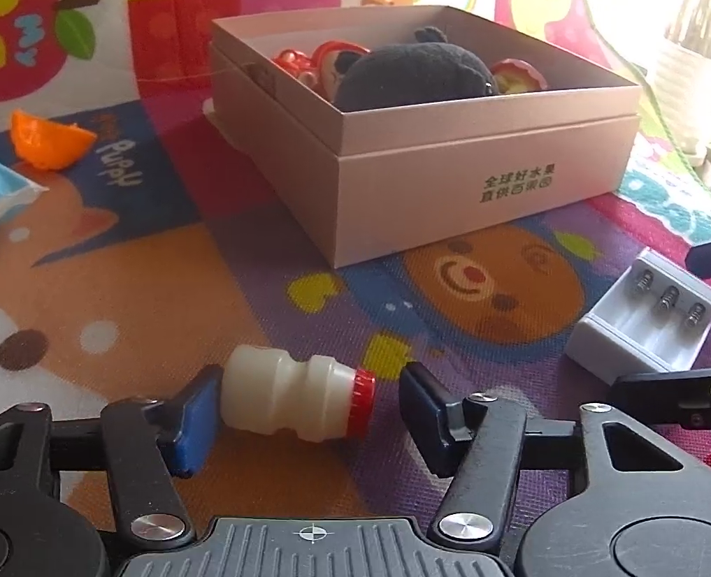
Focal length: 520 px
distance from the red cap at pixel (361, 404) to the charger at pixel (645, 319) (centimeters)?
13.1 centimetres

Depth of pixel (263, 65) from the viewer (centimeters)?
23.3 centimetres

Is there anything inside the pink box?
Yes, it has several items in it, including a dark rounded one.

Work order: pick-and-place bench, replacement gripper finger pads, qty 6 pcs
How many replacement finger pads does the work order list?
6 pcs

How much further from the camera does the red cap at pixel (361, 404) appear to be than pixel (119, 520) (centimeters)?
7.6 centimetres

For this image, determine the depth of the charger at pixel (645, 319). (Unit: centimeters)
19.2 centimetres

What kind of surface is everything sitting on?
A colorful cartoon-print play mat

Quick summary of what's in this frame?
A gripper's two jaws are open around a small cream bottle lying on its side, with an open pink box of items behind it and a white battery holder off to the right.

